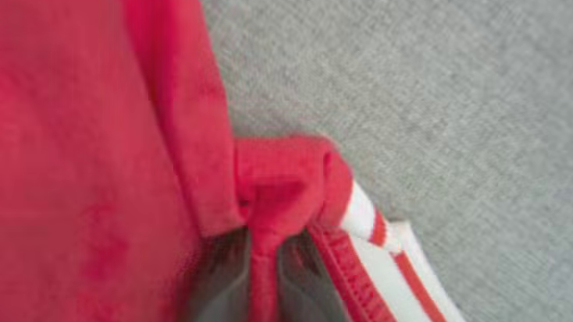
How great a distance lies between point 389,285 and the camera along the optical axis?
0.317ft

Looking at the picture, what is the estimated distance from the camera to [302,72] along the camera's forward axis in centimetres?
9.0

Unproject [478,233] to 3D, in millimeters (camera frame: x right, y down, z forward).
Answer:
(50, 19, 105)

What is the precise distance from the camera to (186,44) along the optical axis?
8.1 centimetres

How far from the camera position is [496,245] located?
107 mm

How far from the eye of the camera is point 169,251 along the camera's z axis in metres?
0.084

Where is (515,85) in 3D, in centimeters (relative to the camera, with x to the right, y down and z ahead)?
(5.8, -1.9, 10.3)

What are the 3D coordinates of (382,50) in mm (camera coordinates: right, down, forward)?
(22, -26, 94)

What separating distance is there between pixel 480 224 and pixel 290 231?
5.4cm

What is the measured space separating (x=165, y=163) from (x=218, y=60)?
2.6 cm

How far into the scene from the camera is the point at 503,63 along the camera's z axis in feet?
0.335

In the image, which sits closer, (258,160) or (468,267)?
(258,160)

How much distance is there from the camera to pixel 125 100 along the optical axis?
0.260 feet

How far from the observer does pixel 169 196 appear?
0.273 ft

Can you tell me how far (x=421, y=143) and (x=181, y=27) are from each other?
6.3 centimetres

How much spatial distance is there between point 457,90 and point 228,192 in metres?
0.062

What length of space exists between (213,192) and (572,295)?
107 mm

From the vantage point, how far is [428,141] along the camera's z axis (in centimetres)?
9.9

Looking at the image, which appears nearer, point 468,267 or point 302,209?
point 302,209

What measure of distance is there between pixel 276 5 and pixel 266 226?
0.050 metres
